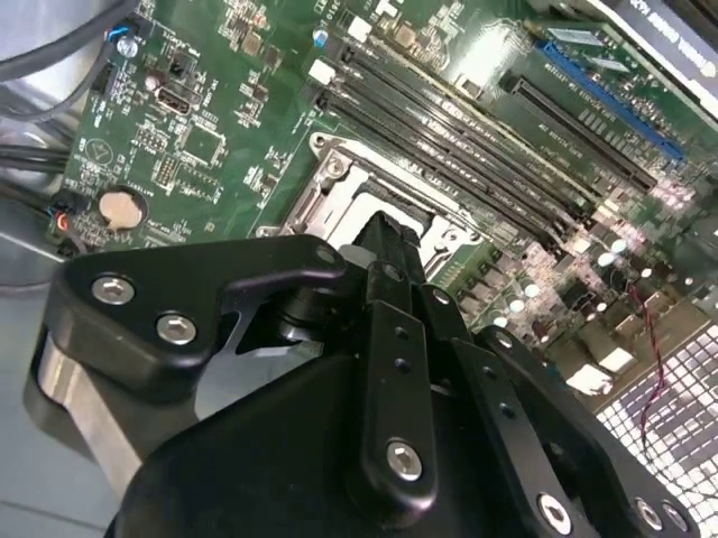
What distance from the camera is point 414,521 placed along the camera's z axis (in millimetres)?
62

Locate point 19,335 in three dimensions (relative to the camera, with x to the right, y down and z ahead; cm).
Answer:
(-14.4, 3.0, 18.7)

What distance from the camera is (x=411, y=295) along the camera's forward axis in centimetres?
13.1

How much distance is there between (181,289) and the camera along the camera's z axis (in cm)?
8.0

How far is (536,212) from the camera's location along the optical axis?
227 millimetres

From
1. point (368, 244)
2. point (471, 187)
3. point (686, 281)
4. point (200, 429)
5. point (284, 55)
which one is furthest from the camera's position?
point (686, 281)

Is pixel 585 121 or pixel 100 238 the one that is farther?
pixel 100 238

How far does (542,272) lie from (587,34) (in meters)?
0.14

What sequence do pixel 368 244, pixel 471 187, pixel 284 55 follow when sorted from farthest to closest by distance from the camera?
pixel 471 187 → pixel 284 55 → pixel 368 244

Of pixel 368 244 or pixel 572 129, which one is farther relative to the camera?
pixel 572 129

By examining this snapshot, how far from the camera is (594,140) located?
20.2 centimetres

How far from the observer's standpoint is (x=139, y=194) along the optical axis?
0.22 m

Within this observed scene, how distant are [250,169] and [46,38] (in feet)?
0.34

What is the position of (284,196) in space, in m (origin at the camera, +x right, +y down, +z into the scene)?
(-0.036, -0.034, 0.222)

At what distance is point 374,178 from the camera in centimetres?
21.4

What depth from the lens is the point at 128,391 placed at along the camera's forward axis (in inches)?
2.73

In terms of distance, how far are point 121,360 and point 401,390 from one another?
0.05 meters

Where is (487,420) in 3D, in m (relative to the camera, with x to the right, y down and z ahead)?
(0.024, 0.028, 0.081)

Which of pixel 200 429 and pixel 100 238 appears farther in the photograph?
pixel 100 238

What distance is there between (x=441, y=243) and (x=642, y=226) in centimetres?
10.9

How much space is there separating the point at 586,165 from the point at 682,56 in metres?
0.09

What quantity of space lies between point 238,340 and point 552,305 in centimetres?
21.5

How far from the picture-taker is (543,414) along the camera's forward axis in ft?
0.33
